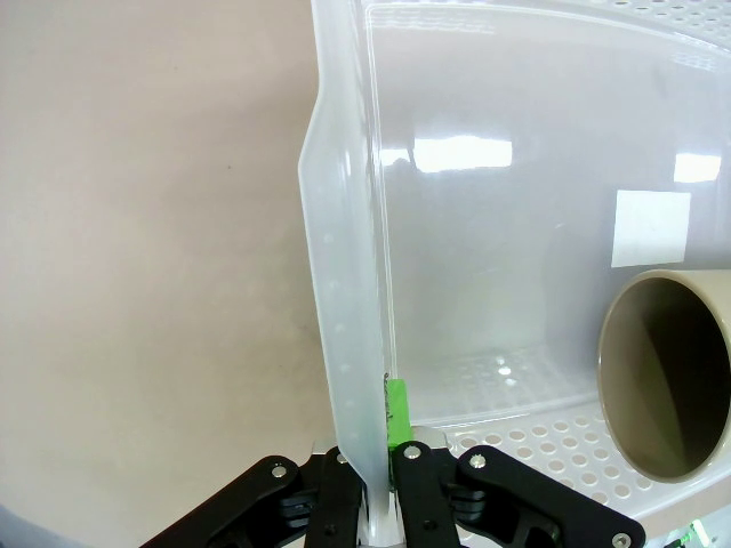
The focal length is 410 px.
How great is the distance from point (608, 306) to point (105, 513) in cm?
37.7

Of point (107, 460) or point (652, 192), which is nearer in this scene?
point (652, 192)

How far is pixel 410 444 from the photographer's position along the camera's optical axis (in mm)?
104

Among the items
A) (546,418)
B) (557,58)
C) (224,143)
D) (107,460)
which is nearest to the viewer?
(557,58)

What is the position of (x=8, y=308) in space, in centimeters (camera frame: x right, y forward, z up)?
(-22.8, 19.3, -1.8)

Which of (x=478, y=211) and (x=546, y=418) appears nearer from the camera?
(x=478, y=211)

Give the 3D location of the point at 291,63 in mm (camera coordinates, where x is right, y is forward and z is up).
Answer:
(-29, 150, 88)

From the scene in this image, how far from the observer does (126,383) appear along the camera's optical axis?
204mm

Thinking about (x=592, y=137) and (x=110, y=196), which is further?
(x=110, y=196)

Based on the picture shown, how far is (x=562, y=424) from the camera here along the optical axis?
0.584ft

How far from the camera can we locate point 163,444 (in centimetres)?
21.7

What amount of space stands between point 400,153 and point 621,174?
9.8 cm

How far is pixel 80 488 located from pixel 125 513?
43mm

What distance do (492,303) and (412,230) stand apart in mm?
46

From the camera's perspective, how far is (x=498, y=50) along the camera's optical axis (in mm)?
135

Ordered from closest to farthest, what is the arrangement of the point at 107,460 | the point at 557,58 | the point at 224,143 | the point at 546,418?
1. the point at 557,58
2. the point at 224,143
3. the point at 546,418
4. the point at 107,460

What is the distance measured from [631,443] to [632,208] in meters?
0.105

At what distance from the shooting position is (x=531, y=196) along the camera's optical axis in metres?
0.152

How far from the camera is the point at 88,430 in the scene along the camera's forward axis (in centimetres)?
21.9

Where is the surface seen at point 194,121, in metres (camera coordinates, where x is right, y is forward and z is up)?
(-0.073, 0.159, 0.068)

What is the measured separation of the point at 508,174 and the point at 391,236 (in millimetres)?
52

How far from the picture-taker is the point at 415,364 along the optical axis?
176 mm

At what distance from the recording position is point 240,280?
0.595ft
